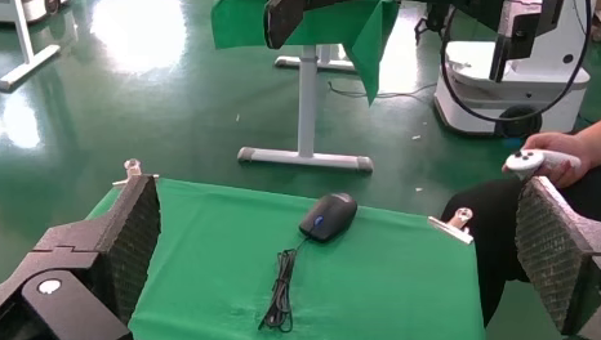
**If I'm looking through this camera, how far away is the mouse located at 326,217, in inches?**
around 32.5 in

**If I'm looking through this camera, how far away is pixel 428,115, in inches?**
around 100.4 in

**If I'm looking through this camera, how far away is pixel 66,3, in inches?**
around 140.0 in

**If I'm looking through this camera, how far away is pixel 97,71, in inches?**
around 109.9 in

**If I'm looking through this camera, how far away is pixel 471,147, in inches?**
around 92.2 in

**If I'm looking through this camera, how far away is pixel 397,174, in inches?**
around 85.1 in

